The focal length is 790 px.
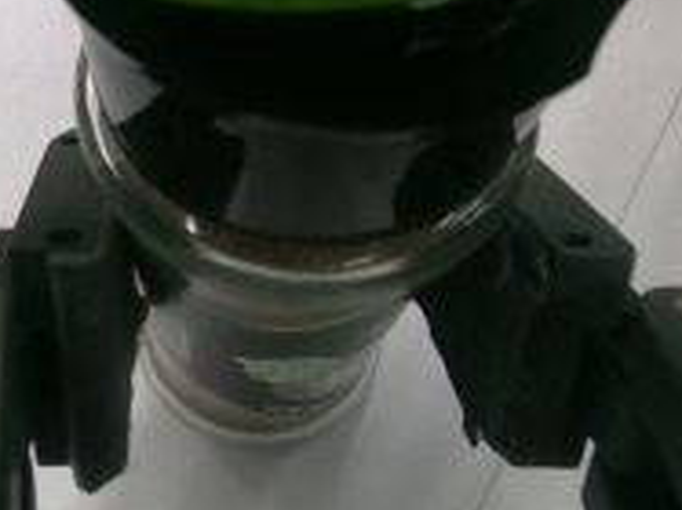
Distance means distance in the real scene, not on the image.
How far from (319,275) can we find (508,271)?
0.018 meters

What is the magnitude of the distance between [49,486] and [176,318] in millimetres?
65

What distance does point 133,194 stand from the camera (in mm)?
57

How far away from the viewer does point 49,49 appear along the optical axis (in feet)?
0.533

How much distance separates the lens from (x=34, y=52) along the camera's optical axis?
0.529 feet

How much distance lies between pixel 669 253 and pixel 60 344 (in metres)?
0.134

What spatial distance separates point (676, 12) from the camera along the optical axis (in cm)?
19.0

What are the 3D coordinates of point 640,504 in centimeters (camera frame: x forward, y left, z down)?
(5.4, -1.9, 1.6)

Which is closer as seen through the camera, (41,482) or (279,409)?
(279,409)

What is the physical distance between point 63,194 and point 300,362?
0.098 feet

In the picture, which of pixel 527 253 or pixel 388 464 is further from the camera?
pixel 388 464

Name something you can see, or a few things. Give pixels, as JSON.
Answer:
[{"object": "small glass jar", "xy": [304, 191]}]

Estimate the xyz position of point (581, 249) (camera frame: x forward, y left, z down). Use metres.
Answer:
(0.065, -0.018, 0.000)

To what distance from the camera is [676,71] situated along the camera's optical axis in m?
0.183

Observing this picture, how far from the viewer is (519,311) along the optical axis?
66 millimetres

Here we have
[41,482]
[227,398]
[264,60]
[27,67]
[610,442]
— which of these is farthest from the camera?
[27,67]

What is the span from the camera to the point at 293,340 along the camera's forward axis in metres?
0.075

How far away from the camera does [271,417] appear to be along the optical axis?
0.354 feet
